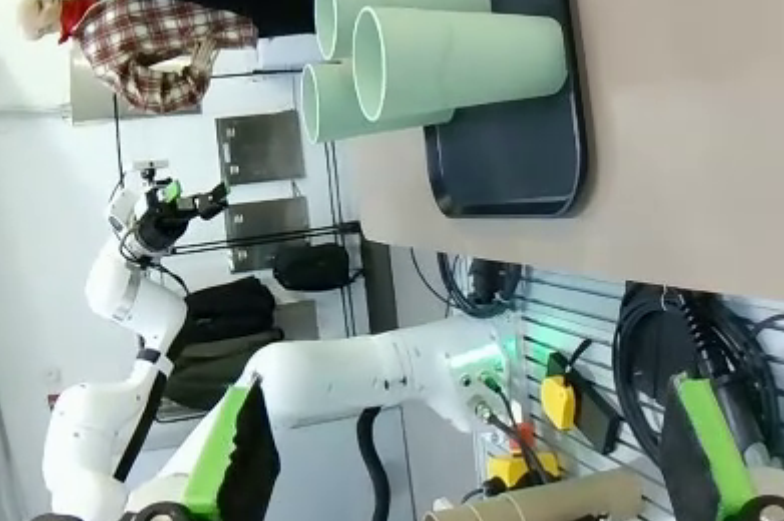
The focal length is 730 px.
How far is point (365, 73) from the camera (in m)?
0.579
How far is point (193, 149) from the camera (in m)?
4.276
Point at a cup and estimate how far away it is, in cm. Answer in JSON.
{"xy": [420, 61], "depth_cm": 51.3}
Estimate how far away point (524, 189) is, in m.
0.674
